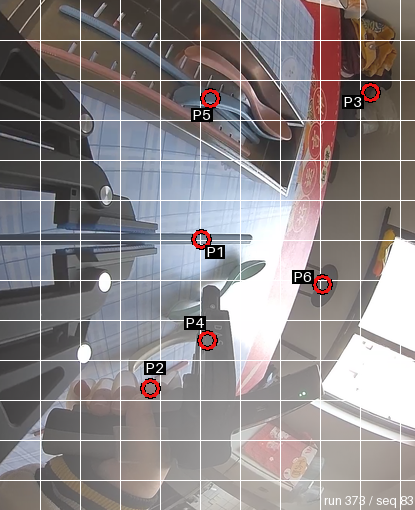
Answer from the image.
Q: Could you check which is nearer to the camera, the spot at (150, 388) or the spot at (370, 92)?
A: the spot at (150, 388)
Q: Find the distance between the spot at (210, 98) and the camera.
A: 145 mm
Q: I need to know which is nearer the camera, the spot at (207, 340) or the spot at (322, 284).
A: the spot at (207, 340)
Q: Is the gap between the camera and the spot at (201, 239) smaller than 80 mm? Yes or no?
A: no
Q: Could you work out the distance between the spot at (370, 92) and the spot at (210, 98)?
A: 982 mm
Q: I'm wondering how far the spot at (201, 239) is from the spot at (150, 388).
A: 120 mm
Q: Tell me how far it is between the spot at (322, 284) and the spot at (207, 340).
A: 1176 mm
